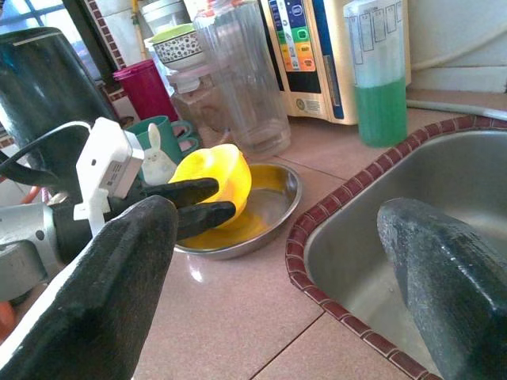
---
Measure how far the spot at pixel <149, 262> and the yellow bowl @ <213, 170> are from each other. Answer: ~26.4 centimetres.
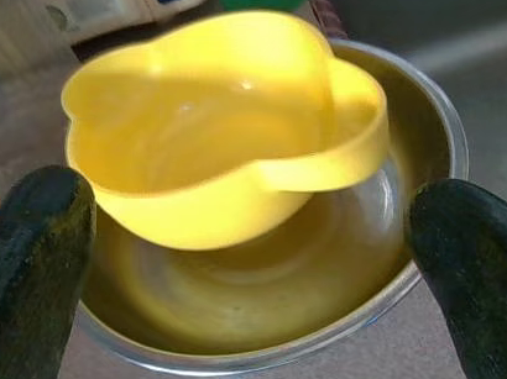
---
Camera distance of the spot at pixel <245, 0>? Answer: ~30.3 centimetres.
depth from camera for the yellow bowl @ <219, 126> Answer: ~21.9 centimetres.
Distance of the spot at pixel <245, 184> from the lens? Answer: ~15.2 centimetres.
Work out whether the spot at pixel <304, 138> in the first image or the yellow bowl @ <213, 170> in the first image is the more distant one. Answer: The spot at pixel <304, 138> in the first image.
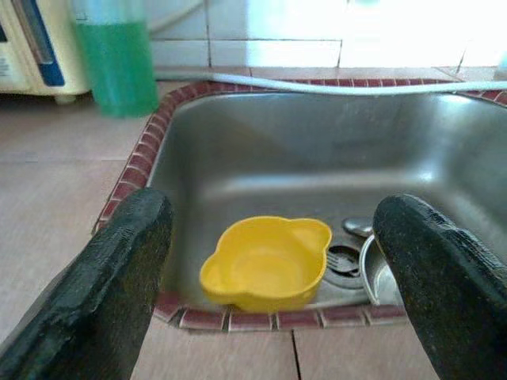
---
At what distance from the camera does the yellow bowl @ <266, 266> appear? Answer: ~33.4 centimetres.
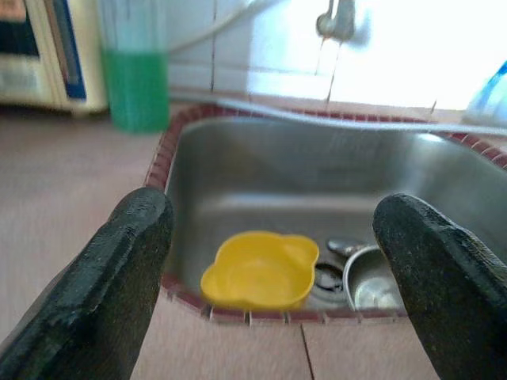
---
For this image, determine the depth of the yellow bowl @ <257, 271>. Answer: ~36.8 centimetres.
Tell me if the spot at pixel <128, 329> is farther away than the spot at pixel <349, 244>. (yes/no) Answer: No.
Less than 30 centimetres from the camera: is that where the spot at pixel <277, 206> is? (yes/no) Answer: No.
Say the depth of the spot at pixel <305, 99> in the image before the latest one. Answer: ~40.9 centimetres.
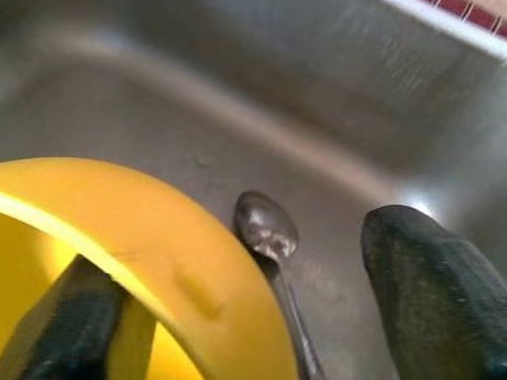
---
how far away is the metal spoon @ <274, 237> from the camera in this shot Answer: ~32.8 centimetres.
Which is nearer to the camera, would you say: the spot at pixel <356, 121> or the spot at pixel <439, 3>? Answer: The spot at pixel <439, 3>.
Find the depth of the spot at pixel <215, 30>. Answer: ~33.8 centimetres.
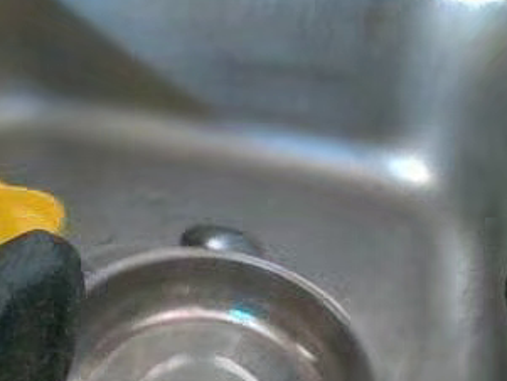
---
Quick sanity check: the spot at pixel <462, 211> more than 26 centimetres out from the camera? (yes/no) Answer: Yes.
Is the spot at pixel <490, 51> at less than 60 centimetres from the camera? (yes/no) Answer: Yes.
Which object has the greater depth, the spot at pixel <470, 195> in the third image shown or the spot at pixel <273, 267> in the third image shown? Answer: The spot at pixel <470, 195> in the third image shown.
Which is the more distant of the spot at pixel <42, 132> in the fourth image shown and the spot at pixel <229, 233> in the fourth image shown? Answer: The spot at pixel <229, 233> in the fourth image shown.
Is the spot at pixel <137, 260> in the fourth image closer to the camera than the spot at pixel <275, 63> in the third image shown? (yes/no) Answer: Yes.
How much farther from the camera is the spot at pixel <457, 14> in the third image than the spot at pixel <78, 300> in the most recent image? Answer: 35.3 centimetres.
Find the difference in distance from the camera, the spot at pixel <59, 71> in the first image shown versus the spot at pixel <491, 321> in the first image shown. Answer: ~39.8 centimetres.
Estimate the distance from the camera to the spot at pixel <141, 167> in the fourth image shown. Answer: ~27.6 centimetres.
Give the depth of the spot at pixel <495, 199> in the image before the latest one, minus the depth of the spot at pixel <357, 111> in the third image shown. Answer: -11.6 centimetres.
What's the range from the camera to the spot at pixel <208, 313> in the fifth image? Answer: ~7.1 centimetres.
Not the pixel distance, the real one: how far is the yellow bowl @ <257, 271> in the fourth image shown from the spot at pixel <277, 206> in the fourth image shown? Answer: ~15.1 centimetres.
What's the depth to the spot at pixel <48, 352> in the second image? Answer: ~7.5 centimetres.
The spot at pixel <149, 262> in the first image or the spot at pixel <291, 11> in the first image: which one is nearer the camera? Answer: The spot at pixel <149, 262> in the first image.
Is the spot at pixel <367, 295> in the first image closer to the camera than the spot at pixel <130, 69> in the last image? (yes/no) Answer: Yes.
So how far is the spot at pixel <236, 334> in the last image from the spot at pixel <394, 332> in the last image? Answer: ~9.4 centimetres.
